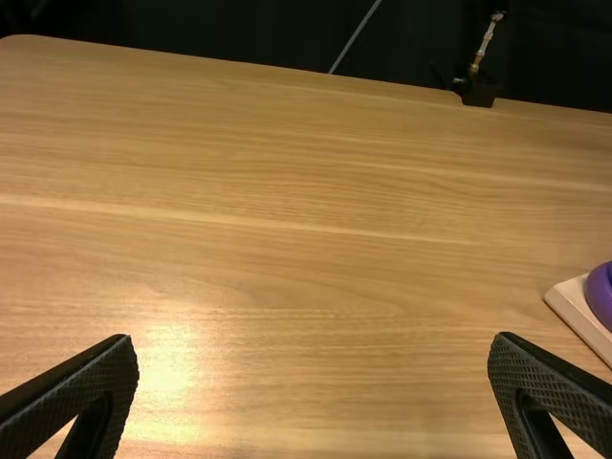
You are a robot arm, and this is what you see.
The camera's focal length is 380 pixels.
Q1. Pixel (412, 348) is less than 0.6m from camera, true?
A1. yes

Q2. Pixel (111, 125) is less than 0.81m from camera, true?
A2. yes

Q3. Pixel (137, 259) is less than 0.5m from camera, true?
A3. yes

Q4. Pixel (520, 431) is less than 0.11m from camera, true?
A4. yes

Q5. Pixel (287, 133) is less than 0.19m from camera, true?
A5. no

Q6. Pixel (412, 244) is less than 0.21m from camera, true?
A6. no

